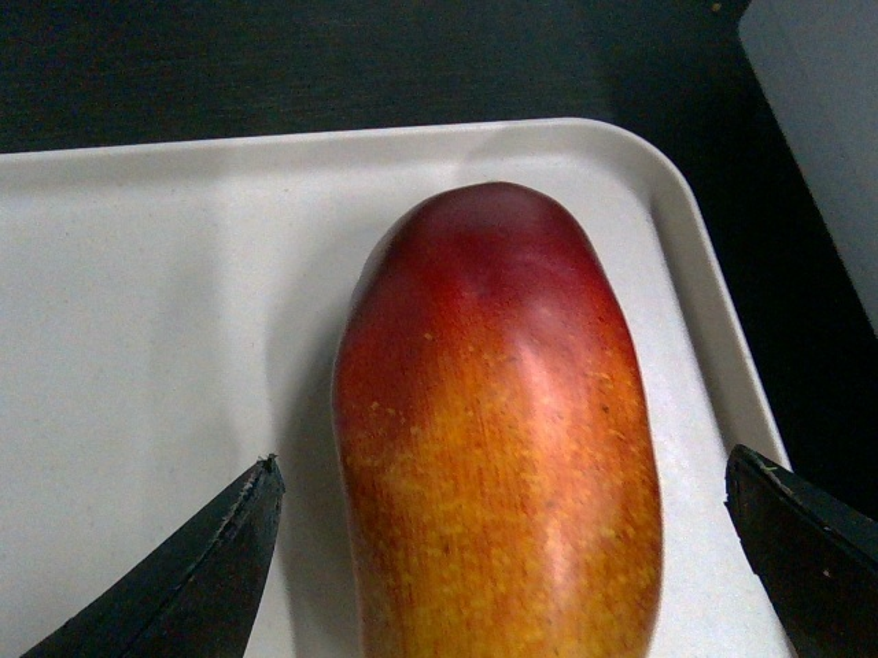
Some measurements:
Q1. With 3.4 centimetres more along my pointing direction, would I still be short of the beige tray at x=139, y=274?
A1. Yes.

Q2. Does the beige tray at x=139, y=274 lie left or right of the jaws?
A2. Left, I think.

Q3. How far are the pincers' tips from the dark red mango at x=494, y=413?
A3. Around 0.8 inches to the dark red mango at x=494, y=413.

